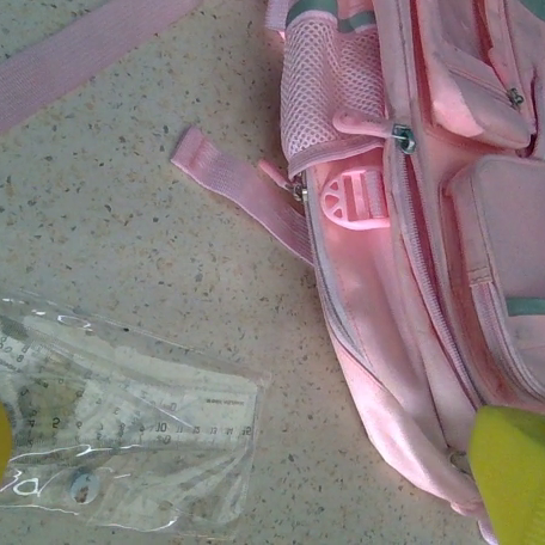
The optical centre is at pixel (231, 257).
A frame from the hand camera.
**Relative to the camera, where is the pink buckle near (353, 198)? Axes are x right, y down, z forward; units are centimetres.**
6.5, -3.1, 24.8

